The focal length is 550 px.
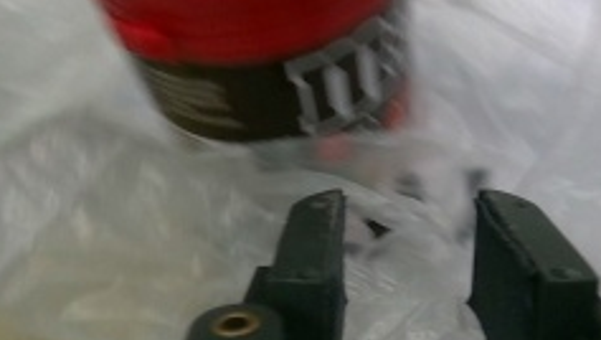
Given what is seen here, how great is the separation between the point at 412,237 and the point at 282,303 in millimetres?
59

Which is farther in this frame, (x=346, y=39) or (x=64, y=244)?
(x=64, y=244)

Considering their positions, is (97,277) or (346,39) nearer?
(346,39)

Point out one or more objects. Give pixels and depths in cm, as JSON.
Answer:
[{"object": "red lid", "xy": [249, 3], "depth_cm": 9.2}]

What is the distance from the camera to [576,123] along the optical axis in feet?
0.50

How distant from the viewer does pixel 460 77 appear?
168 mm

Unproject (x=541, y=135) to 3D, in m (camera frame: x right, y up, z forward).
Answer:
(0.070, 0.010, 0.153)

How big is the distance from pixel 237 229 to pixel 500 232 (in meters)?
0.07

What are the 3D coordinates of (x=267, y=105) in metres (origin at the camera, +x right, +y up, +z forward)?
(-0.006, 0.012, 0.110)

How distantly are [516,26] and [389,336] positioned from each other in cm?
12.3

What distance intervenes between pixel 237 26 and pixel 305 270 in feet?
0.14

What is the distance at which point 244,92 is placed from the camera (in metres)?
0.11

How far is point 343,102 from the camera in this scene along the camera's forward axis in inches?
4.51

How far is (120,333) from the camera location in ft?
0.39

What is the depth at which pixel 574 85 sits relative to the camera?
16.0 cm

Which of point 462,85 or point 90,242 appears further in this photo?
point 462,85

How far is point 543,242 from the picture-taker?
0.08 metres

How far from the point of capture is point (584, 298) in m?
0.07
